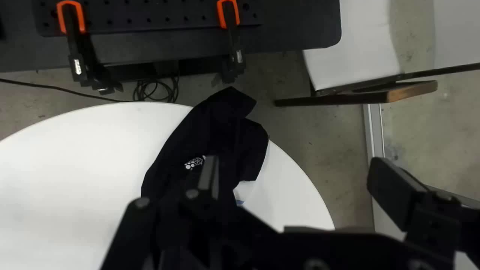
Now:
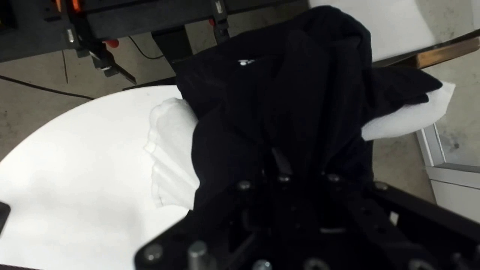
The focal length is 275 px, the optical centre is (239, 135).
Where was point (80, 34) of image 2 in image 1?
[87, 63]
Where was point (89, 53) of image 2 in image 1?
[92, 81]
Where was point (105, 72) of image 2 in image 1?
[100, 92]
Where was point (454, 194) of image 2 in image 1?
hidden
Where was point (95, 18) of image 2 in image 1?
[101, 41]
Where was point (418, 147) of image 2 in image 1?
[366, 156]
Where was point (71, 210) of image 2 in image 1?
[42, 223]
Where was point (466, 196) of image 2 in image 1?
hidden
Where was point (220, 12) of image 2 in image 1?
[240, 61]
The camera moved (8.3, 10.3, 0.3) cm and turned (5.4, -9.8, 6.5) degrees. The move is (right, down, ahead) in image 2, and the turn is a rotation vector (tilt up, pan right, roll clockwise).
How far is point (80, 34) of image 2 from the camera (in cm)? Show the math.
In image 1: (87, 63)
Lens distortion: small
Without the rotation = (87, 63) rotated by (-5.4, 9.8, -6.5) degrees = (141, 108)
Disparity in y = 108 - 34 = 74 px
Pixels from centre = 108 - 135 = -27 px
Depth = (focal length * move down - pixels from centre * move ahead) / disparity = (275 * 10.3 - (-27) * 0.3) / 74 = (2832.5 - (-8.1)) / 74 = 2840.6 / 74 = 38.4 cm
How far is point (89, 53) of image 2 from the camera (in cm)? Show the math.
In image 1: (92, 81)
Lens distortion: small
Without the rotation = (92, 81) rotated by (-5.4, 9.8, -6.5) degrees = (146, 123)
Disparity in y = 123 - 53 = 70 px
Pixels from centre = 123 - 135 = -12 px
Depth = (focal length * move down - pixels from centre * move ahead) / disparity = (275 * 10.3 - (-12) * 0.3) / 70 = (2832.5 - (-3.6)) / 70 = 2836.1 / 70 = 40.5 cm
